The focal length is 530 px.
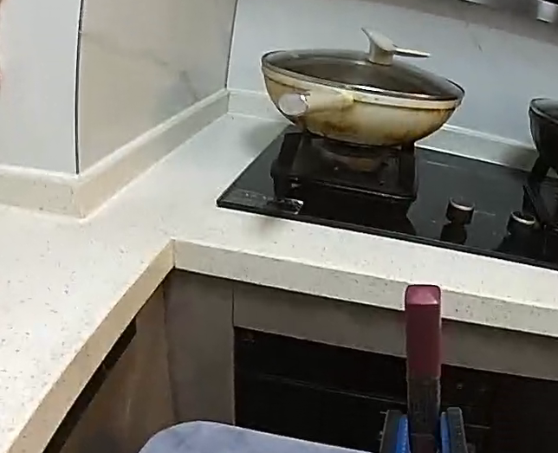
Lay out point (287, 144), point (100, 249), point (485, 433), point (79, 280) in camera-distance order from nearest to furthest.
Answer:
1. point (79, 280)
2. point (100, 249)
3. point (485, 433)
4. point (287, 144)

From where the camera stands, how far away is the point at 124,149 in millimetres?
761

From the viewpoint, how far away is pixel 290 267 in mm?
621

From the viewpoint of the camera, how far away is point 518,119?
3.405ft

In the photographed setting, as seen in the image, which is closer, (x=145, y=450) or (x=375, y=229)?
(x=145, y=450)

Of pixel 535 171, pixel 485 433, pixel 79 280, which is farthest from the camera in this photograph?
pixel 535 171

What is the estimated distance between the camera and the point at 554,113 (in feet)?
2.424

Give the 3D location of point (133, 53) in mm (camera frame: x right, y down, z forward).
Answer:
(-218, -247, 724)

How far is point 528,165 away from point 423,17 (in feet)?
1.267

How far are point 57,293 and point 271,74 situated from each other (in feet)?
1.409

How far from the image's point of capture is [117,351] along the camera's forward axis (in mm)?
532

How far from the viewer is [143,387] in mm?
639

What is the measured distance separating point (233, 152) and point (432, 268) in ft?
1.487

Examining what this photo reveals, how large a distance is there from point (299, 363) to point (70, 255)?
1.076 feet

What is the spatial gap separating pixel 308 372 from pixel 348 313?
0.117 m

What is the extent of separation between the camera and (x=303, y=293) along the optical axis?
0.643m

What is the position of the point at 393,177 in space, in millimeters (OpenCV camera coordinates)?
(182, -79, 841)

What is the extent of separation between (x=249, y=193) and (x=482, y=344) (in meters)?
0.377

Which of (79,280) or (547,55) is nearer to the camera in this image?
(79,280)

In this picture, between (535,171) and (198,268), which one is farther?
(535,171)

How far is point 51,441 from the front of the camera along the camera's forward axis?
0.406 m

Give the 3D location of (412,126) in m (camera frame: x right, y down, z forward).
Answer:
(0.183, -0.145, 0.732)

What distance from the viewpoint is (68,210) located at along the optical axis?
2.179 ft
